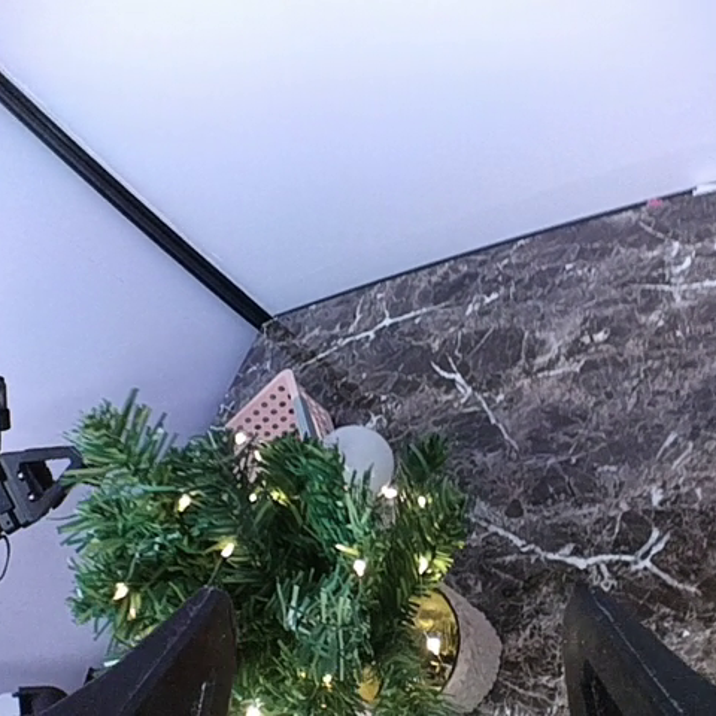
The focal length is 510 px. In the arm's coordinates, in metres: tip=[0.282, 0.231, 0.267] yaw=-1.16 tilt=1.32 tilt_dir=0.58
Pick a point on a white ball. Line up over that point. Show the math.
White ball: at (366, 451)
Spot straight below the gripper: (644, 699)
Error right in the picture ≈ -0.097 m
Error up in the picture ≈ 0.149 m
Picture right, in the arm's axes = (cos(yaw), sin(yaw)) = (cos(-1.16), sin(-1.16)) = (0.399, -0.917)
Picture up, in the arm's axes = (-sin(yaw), cos(yaw)) = (0.917, 0.399)
Move = error right × picture right + error up × picture up = -0.097 × (0.399, -0.917) + 0.149 × (0.917, 0.399) = (0.098, 0.148) m
Goal = tip + move = (0.282, 0.231) + (0.098, 0.148) = (0.380, 0.379) m
Distance to move = √(0.098² + 0.148²) = 0.178 m
Lined up already (within 0.02 m)? 0.178 ≥ 0.02, so no
